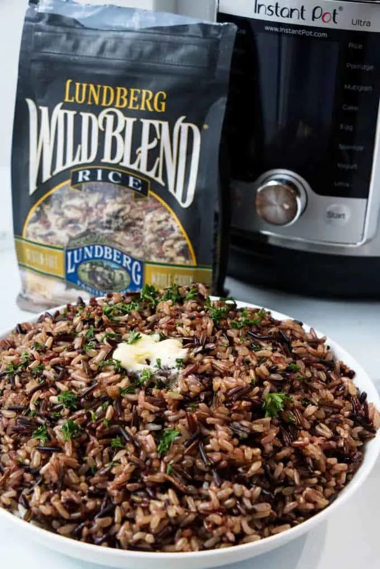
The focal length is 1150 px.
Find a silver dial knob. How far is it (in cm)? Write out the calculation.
Location: (280, 200)
Edge pixels: (271, 224), (289, 175)
Apparent size = sqrt((289 - 271)^2 + (224 - 175)^2) = 52 px
True size: about 4.0 cm
Distance from the camera = focal length * true size / apparent size = 1150 * 4.0 / 52 = 88.5 cm
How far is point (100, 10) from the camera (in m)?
0.893
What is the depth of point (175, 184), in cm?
89.8
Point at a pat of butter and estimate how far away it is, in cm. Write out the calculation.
Location: (150, 353)
Edge pixels: (112, 356), (187, 350)
Apparent size = sqrt((187 - 112)^2 + (356 - 350)^2) = 75 px
True size: about 4.8 cm
Distance from the camera = focal length * true size / apparent size = 1150 * 4.8 / 75 = 73.6 cm
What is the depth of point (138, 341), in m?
0.744
